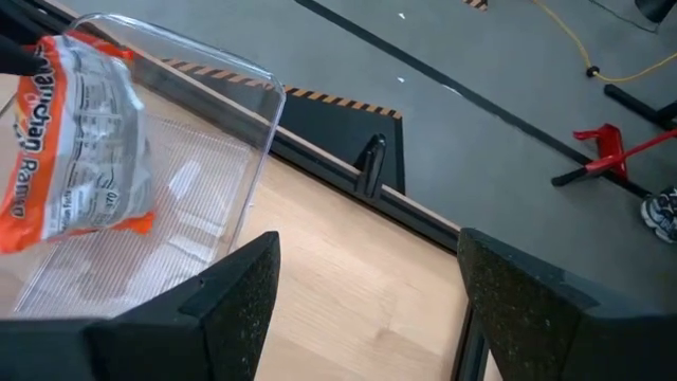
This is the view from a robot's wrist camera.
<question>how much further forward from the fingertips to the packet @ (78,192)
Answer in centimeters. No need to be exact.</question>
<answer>Around 9 cm forward.</answer>
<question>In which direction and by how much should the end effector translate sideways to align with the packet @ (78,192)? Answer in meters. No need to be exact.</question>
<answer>It's 0.16 m left.</answer>
